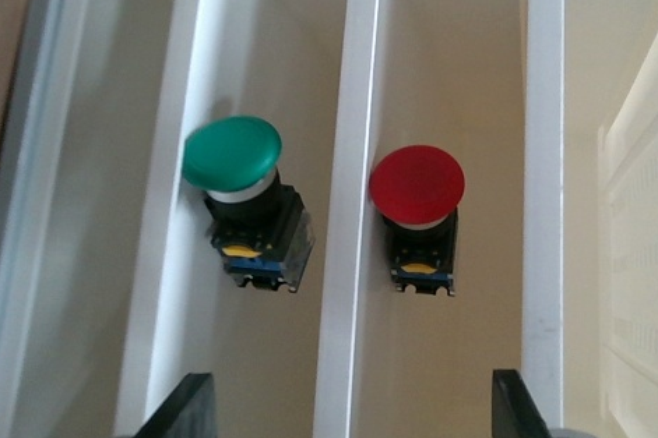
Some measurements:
With x counting up from the image's left edge, would assigning the green-capped button at pixel column 232, row 154's x to the red-capped button at pixel column 418, row 184 by mistake give an x that is too small or too large?
a. too large b. too small
b. too small

If this shot were printed on clear film and looked at from the front, would the red-capped button at pixel column 418, row 184 appear on the right or left of the green-capped button at pixel column 232, row 154?
a. left b. right
b. right

